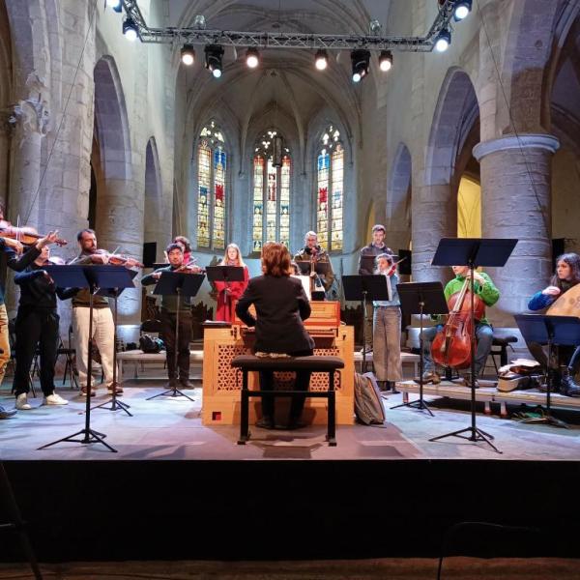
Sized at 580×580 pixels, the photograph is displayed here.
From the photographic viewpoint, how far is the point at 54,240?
5.16 m

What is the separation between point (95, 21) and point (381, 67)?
5952 millimetres

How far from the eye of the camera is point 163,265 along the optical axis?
24.0ft

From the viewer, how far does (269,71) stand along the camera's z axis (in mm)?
25250

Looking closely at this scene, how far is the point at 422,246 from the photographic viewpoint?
524 inches

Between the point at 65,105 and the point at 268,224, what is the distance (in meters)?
18.1

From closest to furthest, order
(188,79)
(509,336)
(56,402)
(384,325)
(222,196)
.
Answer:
1. (56,402)
2. (384,325)
3. (509,336)
4. (188,79)
5. (222,196)

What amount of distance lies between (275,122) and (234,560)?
25670mm

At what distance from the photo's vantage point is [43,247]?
5.27 metres

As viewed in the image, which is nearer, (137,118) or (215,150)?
(137,118)

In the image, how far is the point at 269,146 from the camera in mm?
27156

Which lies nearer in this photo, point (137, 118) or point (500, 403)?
point (500, 403)

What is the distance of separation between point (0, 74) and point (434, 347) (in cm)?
780

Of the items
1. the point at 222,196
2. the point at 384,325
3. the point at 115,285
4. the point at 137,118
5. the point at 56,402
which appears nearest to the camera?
the point at 115,285

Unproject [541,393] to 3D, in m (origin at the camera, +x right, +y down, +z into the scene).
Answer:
(2.45, 1.01, 5.44)

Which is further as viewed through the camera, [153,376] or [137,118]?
[137,118]

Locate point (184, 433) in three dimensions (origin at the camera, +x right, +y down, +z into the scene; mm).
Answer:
(-889, 1206, 4699)

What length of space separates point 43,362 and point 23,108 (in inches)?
166

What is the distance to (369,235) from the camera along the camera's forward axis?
69.2 feet

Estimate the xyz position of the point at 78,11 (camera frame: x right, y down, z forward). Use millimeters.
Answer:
(-3462, -4571, 9172)

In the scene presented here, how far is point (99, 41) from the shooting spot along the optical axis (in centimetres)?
1070

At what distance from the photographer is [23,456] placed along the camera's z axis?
3672mm

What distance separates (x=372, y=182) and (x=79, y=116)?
12.6m
